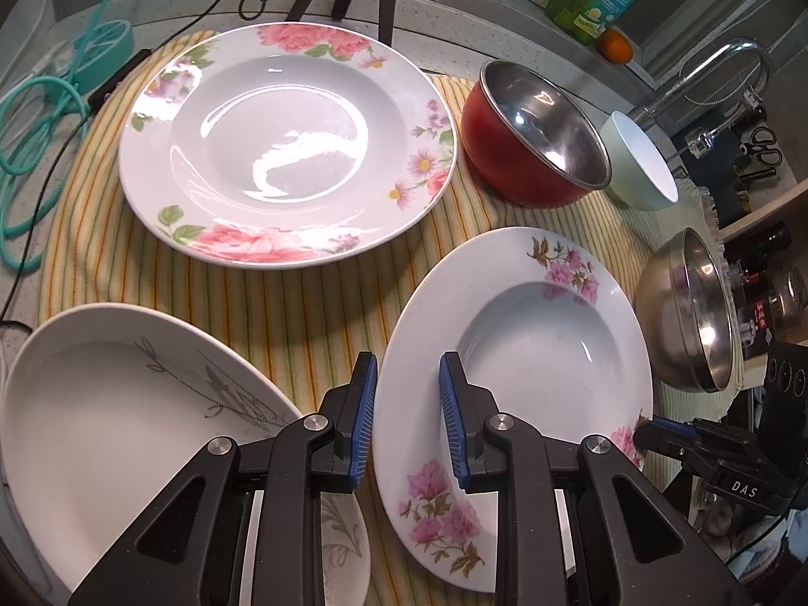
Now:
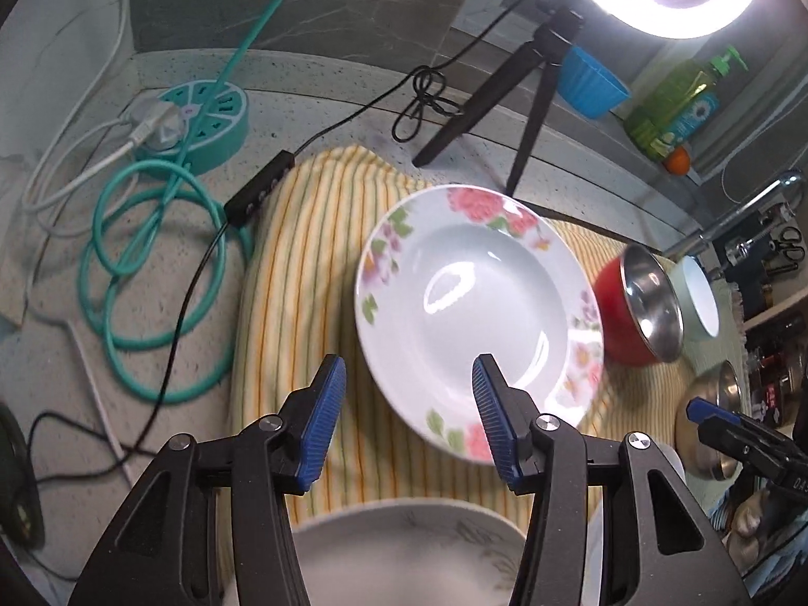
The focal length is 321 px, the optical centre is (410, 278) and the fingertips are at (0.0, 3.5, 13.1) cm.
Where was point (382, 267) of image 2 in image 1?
[169, 91]
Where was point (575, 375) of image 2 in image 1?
[408, 184]
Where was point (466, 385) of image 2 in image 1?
[246, 194]
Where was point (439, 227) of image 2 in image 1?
[247, 59]
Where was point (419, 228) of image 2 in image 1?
[221, 60]
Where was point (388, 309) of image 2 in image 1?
[166, 123]
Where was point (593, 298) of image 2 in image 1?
[445, 107]
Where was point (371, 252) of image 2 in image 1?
[158, 79]
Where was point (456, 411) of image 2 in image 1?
[208, 211]
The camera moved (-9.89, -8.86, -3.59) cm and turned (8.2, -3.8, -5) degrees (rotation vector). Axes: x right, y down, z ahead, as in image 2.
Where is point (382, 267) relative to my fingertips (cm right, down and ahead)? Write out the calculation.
Match in image 1: (169, 91)
Lens distortion: too large to triangulate
Depth ≈ 17.2 cm
Right of the camera = (x − centre x) × depth ÷ focal length = (382 − 410) × 17.2 ÷ 321 = -1.5 cm
Down from the camera = (y − centre y) × depth ÷ focal length = (267 − 278) × 17.2 ÷ 321 = -0.6 cm
Offset = (right, down, depth) − fingertips = (-1.5, -0.6, 17.2) − (0.0, 3.5, 13.1) = (-1.5, -4.1, 4.1) cm
If I closed now, would that point be between the fingertips? no
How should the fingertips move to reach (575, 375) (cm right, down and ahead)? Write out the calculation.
Match in image 1: (408, 184)
Lens distortion: too large to triangulate
Depth ≈ 19.0 cm
Right of the camera ≈ 11.2 cm
Down from the camera ≈ 6.6 cm
Offset = (right, down, depth) − fingertips = (11.2, 6.6, 19.0) − (0.0, 3.5, 13.1) = (11.2, 3.1, 5.9) cm
If I closed now, would that point be between the fingertips? no
